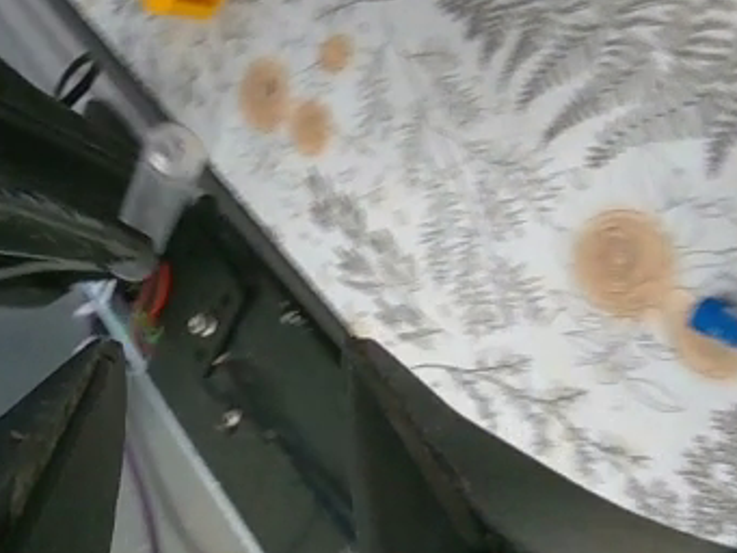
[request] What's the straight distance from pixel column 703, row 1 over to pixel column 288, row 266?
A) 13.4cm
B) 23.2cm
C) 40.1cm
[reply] B
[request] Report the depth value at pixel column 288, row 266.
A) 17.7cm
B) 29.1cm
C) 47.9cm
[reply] C
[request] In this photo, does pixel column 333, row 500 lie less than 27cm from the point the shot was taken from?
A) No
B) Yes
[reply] A
